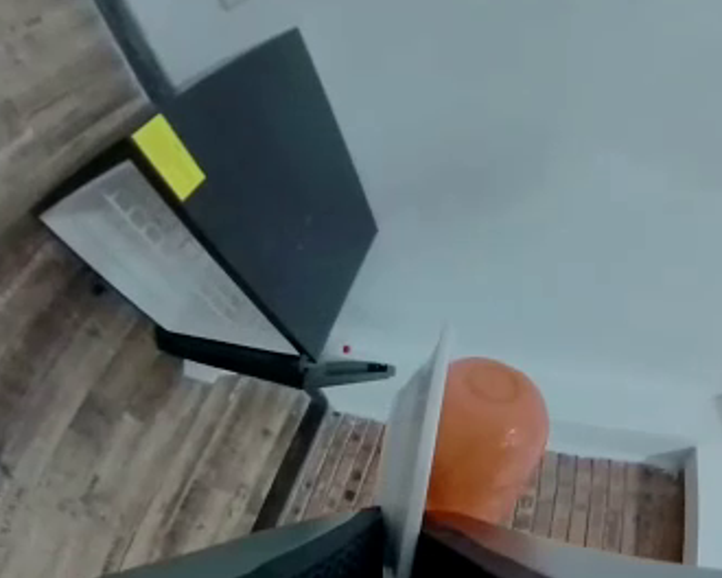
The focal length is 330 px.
Q1. How far is the spot at 594,106 from where the picture was taken?
A1. approx. 17.1in

Q2. How far back from the lens is the spot at 609,316?
A2. approx. 27.4in

Q3. What is the depth value of the spot at 112,336?
A3. approx. 26.7in

Q4. Camera-to-spot at 574,502 range?
A4. approx. 30.4in

Q5. What's the depth to the spot at 510,276?
A5. approx. 29.3in

